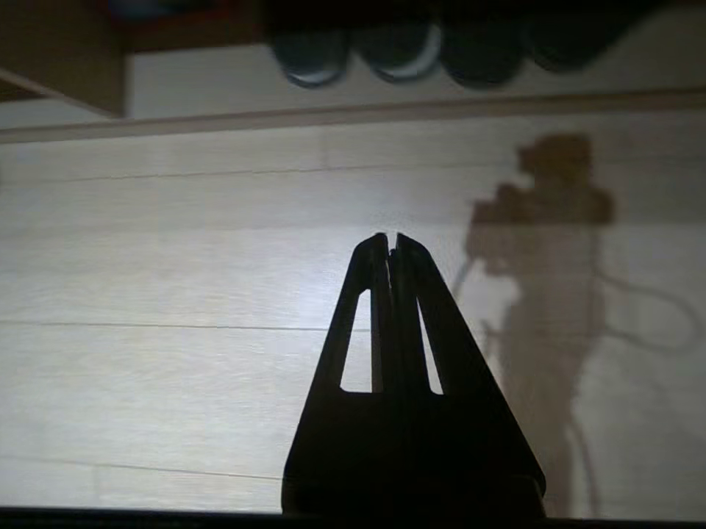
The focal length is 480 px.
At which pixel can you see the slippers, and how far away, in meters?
(515, 51), 0.488 meters

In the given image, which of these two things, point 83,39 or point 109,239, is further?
point 109,239

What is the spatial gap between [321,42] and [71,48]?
0.25 m

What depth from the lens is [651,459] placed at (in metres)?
0.56

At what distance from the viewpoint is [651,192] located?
0.55 metres

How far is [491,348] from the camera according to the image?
58.8 cm

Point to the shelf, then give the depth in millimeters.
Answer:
[87,49], 475 millimeters

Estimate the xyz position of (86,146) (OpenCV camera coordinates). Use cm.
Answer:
(-37.9, -16.8, 67.6)

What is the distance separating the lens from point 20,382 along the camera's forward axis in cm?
70.8

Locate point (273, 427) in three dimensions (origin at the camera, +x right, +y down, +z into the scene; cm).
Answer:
(-10.5, 22.0, 63.7)

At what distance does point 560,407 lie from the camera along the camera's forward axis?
574mm

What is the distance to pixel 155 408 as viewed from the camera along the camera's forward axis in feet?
2.19

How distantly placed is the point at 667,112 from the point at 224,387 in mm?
642

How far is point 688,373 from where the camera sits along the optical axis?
549 mm

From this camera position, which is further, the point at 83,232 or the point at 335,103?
the point at 83,232

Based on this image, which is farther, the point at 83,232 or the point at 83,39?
the point at 83,232

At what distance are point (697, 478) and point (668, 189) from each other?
33.6 centimetres

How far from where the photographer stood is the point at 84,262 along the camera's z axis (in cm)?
68.2

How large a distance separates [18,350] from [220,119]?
48.1 centimetres
